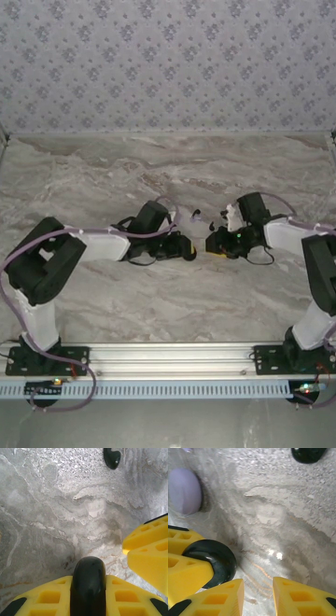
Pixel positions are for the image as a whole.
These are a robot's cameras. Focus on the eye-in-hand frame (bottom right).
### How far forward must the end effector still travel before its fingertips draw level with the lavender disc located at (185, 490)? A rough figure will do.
7 centimetres or so.

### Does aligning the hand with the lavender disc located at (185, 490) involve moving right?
nope

